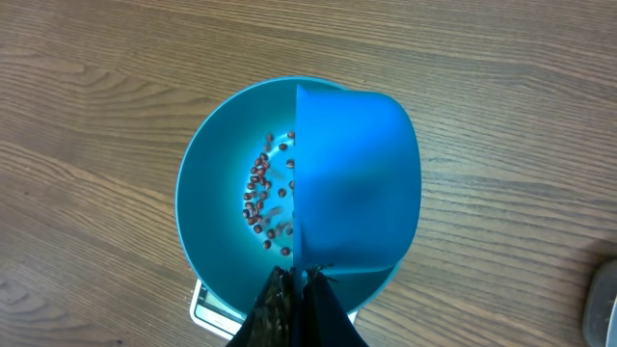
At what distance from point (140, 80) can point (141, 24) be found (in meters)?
0.072

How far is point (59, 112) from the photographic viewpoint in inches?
15.41

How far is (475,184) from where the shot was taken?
27.9cm

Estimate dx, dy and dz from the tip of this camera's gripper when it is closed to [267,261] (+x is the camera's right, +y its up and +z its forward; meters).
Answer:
(-0.032, -0.041, 0.170)

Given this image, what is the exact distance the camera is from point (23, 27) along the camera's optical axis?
1.383 feet

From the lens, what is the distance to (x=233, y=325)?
297 mm

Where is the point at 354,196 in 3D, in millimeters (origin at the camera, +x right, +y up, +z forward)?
(14, -7, 92)

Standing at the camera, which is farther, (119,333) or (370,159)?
(119,333)

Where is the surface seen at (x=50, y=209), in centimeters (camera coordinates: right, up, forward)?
(-31.2, -4.6, 37.8)

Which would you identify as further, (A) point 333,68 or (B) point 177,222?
(A) point 333,68

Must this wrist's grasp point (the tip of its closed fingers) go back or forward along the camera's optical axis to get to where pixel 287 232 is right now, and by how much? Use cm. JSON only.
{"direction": "forward", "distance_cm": 17.3}

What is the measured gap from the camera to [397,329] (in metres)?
0.280

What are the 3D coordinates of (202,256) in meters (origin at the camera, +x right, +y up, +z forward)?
(-0.076, -0.063, 0.230)

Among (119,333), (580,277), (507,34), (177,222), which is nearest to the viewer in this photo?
(177,222)

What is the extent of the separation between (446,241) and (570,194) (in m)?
0.108

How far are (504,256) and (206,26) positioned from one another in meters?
0.385

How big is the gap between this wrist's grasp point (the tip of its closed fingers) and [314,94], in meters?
0.060

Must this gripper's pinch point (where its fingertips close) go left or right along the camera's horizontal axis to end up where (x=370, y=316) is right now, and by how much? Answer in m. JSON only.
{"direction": "right", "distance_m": 0.060}

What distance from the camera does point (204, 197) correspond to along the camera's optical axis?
253 mm

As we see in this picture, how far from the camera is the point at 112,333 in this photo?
0.342m

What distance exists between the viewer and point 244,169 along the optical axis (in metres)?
0.279

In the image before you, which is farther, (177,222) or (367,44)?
(367,44)

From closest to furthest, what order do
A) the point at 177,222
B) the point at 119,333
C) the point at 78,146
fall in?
the point at 177,222 → the point at 119,333 → the point at 78,146

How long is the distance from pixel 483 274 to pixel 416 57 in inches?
8.21

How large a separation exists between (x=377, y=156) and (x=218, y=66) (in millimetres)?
303

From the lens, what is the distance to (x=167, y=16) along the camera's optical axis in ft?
1.219

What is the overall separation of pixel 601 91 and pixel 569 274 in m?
0.158
